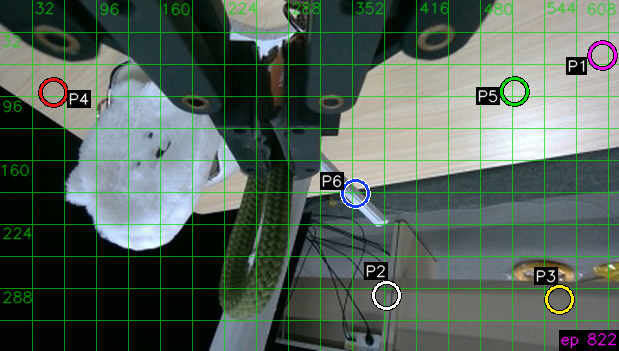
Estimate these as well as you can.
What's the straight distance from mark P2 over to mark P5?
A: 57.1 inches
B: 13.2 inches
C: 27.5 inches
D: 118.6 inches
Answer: A
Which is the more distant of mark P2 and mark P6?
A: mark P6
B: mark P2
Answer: B
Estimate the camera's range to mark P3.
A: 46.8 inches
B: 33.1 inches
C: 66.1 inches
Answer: A
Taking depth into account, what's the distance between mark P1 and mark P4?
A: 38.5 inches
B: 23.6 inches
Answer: B
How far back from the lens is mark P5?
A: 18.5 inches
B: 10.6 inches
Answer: B
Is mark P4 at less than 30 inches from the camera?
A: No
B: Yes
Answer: B
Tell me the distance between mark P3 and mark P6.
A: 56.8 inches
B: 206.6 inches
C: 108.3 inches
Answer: A
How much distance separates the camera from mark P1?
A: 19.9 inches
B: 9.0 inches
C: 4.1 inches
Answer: B
